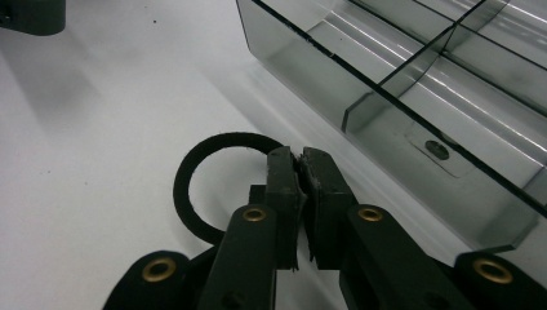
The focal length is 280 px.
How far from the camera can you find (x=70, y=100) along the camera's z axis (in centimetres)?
14.8

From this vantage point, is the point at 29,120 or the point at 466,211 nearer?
the point at 466,211

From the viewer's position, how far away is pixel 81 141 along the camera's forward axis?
0.444 ft

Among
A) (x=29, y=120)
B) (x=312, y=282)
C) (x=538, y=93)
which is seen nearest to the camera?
(x=312, y=282)

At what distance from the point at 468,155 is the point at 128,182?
124 mm

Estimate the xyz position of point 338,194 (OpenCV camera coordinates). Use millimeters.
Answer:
(17, 10, 71)

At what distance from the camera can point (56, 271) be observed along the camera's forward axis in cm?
10.9

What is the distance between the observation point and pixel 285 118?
0.129 m

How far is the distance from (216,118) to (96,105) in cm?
6.6

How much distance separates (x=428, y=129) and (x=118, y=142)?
129 millimetres

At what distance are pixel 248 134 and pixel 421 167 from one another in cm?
5.7

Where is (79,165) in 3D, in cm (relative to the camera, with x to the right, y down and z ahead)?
(-9.0, 0.5, 12.9)

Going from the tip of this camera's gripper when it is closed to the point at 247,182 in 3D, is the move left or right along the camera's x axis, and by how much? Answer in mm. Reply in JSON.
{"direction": "left", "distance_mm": 20}

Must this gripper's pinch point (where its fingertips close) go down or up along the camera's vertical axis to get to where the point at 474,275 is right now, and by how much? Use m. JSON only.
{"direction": "down", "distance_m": 0.017}

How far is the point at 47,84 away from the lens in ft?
0.507

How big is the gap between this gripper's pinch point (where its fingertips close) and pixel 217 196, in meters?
0.034

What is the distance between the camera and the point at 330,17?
15.3 centimetres

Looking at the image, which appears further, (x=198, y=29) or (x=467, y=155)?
(x=198, y=29)

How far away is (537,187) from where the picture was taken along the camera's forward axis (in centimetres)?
10.2

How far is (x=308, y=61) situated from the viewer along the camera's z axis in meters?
0.094

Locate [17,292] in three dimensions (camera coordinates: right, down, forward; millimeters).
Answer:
(-98, 53, 108)

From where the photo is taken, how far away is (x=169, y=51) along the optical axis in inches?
6.13

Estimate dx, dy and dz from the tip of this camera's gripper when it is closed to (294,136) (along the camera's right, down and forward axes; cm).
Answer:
(0.1, -1.5, 1.2)

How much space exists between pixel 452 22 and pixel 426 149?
0.231 feet

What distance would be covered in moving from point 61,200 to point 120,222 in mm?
32

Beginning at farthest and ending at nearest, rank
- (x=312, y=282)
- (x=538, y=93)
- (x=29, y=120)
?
(x=29, y=120), (x=538, y=93), (x=312, y=282)

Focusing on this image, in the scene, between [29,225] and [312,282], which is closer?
[312,282]
